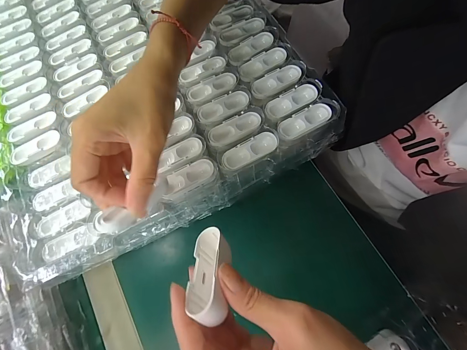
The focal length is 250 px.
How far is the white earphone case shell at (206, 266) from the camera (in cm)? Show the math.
Endpoints: (212, 226), (207, 327)
Real size ≈ 7.6 cm
Size in the image = sqrt((212 - 207)^2 + (327 - 226)^2) = 101 px
Depth = focal length * real size / size in the image = 250 * 7.6 / 101 = 18.8 cm
